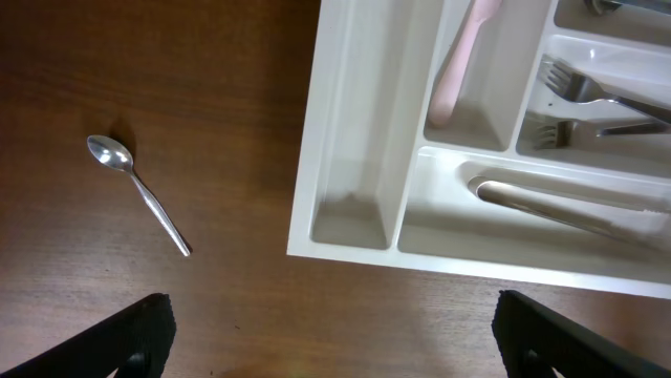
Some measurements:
the fork at (569, 83) side relative to gripper (left/right)	right
the spoon at (108, 150) side relative to gripper (left/right)	left
the spoon at (108, 150) distance along gripper axis (cm)	21
Own-frame vertical fingertip shift toward the fork at (569, 83)	up
